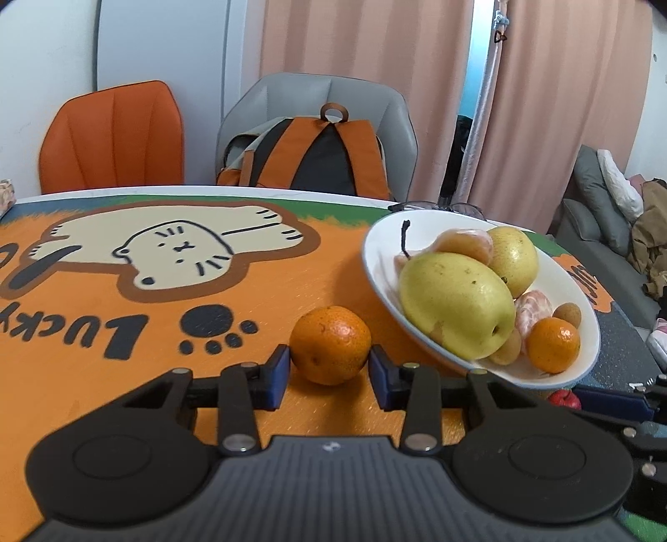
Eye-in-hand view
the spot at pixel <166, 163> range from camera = 29.8 inches
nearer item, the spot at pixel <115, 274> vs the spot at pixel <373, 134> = the spot at pixel <115, 274>
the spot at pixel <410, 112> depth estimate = 48.8 inches
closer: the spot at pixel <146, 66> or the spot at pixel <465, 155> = the spot at pixel <146, 66>
